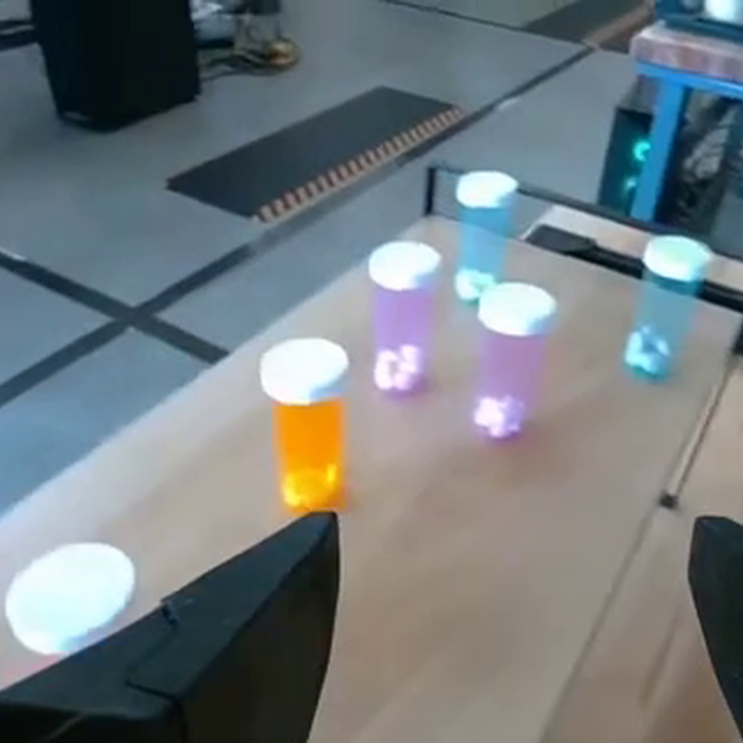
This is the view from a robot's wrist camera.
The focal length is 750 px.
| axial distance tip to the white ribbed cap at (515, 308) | 0.173 m. |
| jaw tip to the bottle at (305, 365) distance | 0.145 m. |
